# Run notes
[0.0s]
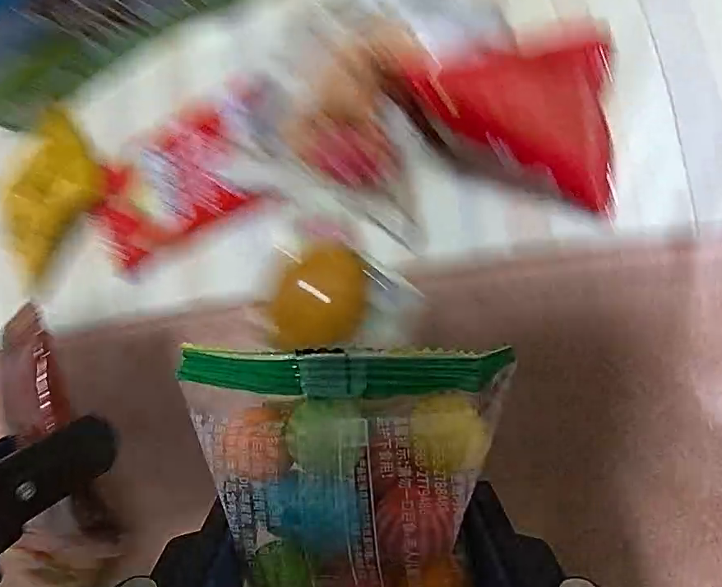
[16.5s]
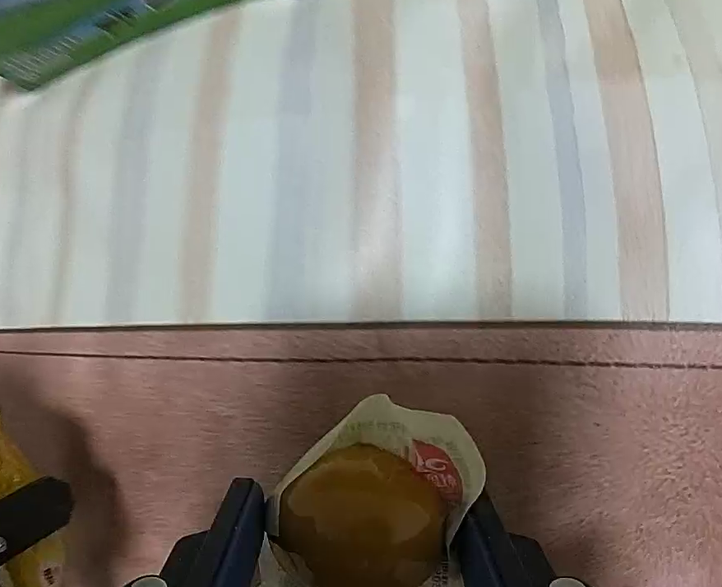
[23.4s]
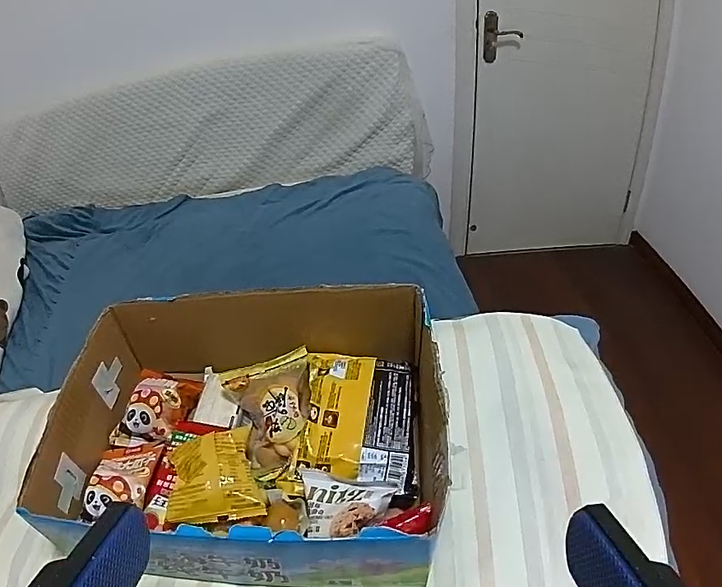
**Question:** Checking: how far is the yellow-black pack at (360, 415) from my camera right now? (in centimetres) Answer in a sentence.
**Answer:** In camera coordinates, the yellow-black pack at (360, 415) has a depth of 45.2 cm.

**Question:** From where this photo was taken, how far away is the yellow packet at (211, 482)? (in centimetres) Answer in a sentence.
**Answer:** The yellow packet at (211, 482) sits 38.4 cm from the camera.

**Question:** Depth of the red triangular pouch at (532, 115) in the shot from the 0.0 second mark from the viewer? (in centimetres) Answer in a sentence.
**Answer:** The camera depth at the red triangular pouch at (532, 115) in the shot from the 0.0 second mark is 15.5 cm.

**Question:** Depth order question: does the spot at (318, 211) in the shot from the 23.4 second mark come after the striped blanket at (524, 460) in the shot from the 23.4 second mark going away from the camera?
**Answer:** Yes.

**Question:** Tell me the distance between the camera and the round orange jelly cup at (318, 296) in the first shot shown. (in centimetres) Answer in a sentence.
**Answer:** The round orange jelly cup at (318, 296) in the first shot shown is at a depth of 16.9 cm.

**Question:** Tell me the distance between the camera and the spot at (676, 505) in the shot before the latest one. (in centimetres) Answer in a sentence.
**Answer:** In camera coordinates, the spot at (676, 505) in the shot before the latest one has a depth of 11.8 cm.

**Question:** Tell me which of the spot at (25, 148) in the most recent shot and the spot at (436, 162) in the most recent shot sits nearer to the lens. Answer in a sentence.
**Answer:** Of the spot at (25, 148) in the most recent shot and the spot at (436, 162) in the most recent shot, the shallower in depth is the spot at (25, 148) in the most recent shot.

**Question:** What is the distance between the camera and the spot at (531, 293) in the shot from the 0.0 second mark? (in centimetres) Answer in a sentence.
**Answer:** The photo places the spot at (531, 293) in the shot from the 0.0 second mark at a depth of 15.7 cm.

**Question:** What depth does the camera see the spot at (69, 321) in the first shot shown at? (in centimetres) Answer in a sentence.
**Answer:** Along the camera's viewing axis, the spot at (69, 321) in the first shot shown is 25.3 cm out.

